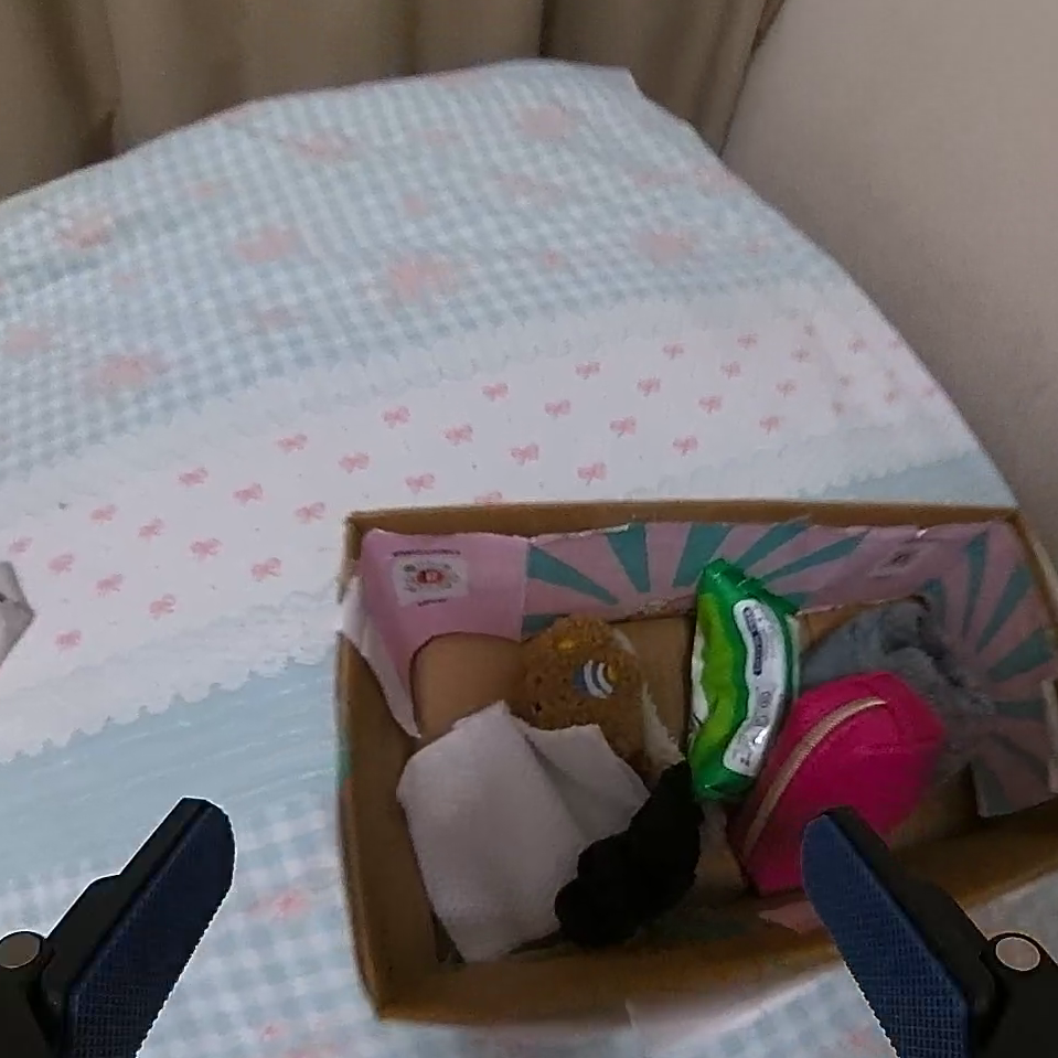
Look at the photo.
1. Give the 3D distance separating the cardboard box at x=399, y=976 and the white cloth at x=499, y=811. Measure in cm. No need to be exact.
~10 centimeters.
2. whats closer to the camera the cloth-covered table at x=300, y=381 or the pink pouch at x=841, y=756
The pink pouch.
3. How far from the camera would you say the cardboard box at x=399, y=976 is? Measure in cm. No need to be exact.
~22 centimeters.
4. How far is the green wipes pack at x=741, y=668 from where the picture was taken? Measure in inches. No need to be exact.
~10 inches.
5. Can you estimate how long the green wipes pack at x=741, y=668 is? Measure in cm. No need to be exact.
~10 centimeters.
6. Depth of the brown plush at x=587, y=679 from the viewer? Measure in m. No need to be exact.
~0.30 meters.
